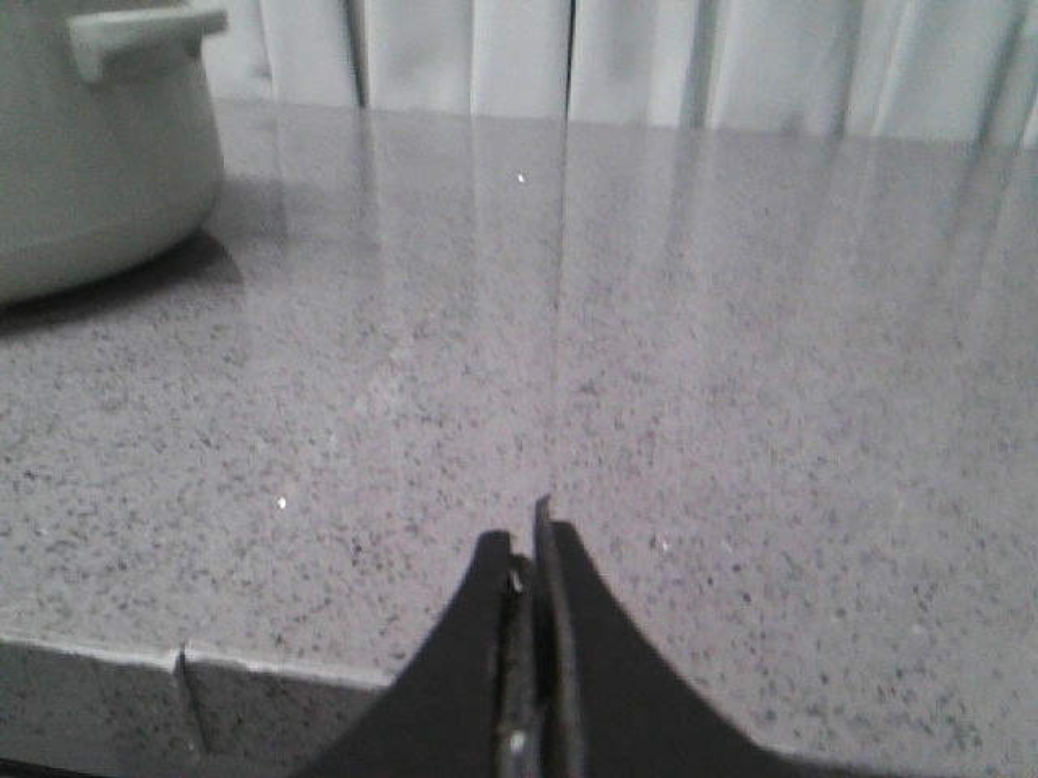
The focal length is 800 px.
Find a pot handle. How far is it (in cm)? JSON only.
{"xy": [141, 33], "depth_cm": 31.9}
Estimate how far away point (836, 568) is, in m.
0.225
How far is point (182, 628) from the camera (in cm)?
20.2
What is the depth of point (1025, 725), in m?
0.182
